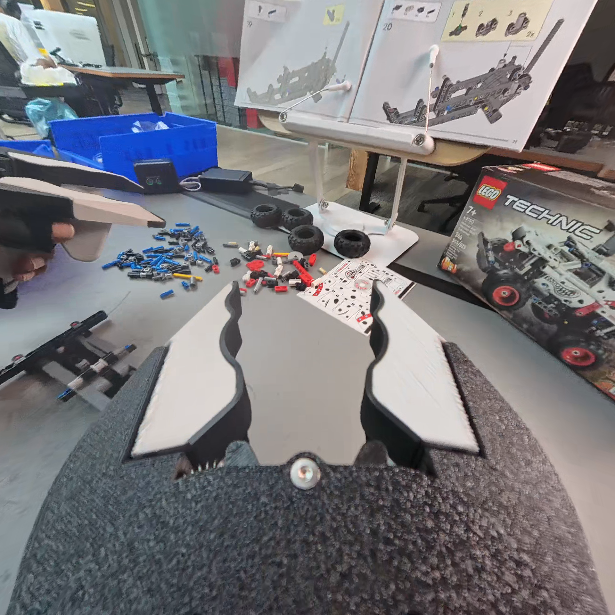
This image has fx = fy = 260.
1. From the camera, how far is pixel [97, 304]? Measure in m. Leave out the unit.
0.31
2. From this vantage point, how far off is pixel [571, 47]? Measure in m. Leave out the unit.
0.23
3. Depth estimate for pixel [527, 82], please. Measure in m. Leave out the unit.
0.25
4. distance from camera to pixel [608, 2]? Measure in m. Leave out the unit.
1.40
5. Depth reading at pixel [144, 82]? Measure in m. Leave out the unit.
2.53
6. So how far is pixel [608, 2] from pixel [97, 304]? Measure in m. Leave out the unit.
2.74
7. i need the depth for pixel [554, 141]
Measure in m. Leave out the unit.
1.31
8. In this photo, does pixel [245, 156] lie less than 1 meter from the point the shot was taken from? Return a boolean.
false
